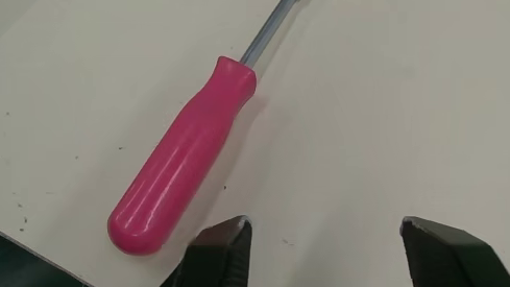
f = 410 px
* **the pink handle major axis length:** 8.2 centimeters
* **the pink handle span across:** 2.0 centimeters
